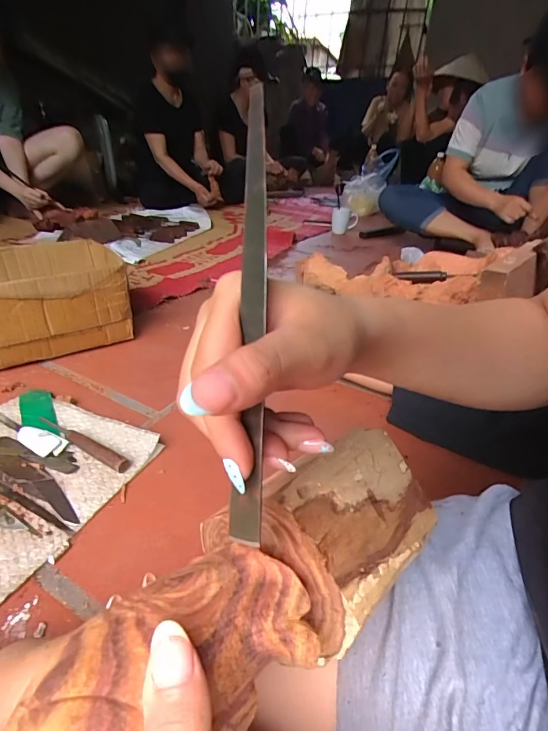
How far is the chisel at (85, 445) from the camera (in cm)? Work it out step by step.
Edges: (40, 417), (128, 468)
Physical size ≈ 14.0 cm
Size in the image = √((128 − 40)² + (468 − 417)²) = 102 px
Focal length ≈ 400 px
Depth = focal length × physical size ÷ size in the image = 400 × 14.0 ÷ 102 = 54.9 cm
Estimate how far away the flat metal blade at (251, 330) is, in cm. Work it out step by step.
Edges: (257, 83), (245, 545)
Physical size ≈ 19.3 cm
Size in the image = √((257 − 245)² + (545 − 83)²) = 462 px
Depth = focal length × physical size ÷ size in the image = 400 × 19.3 ÷ 462 = 16.7 cm
